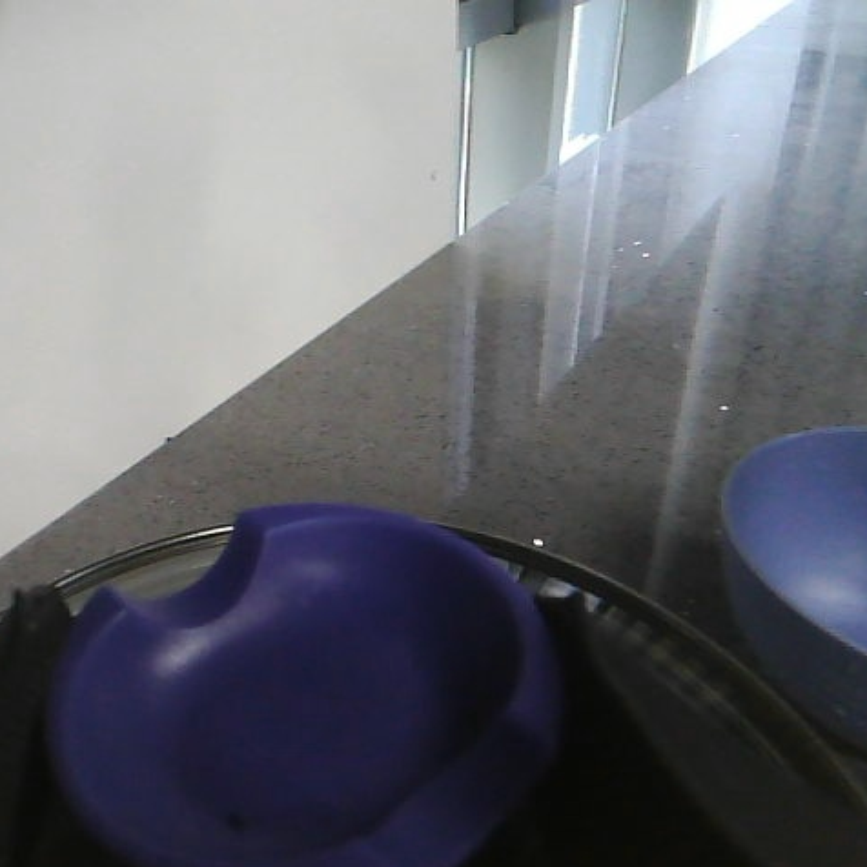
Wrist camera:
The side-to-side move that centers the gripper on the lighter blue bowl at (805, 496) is 8.1 in to the right.
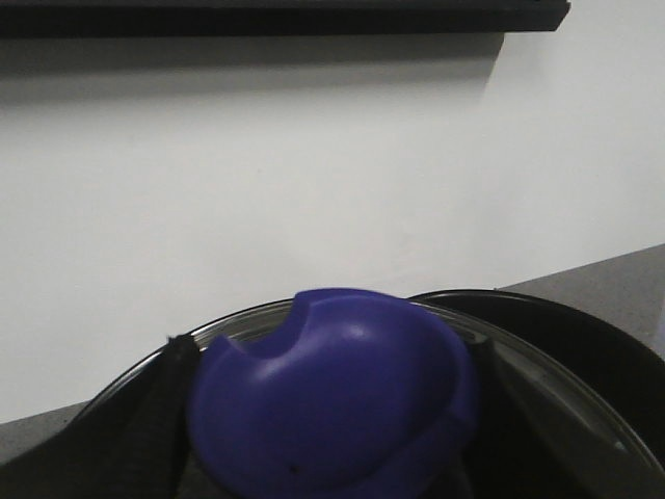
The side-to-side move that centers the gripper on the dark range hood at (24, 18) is 6.8 in to the left.
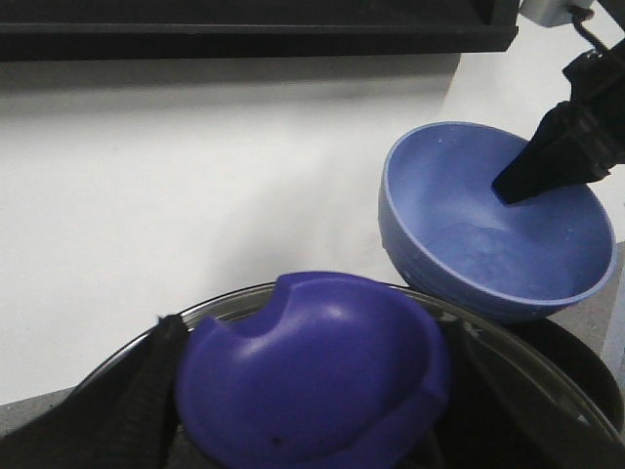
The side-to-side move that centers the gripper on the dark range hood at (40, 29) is 6.6 in to the left.
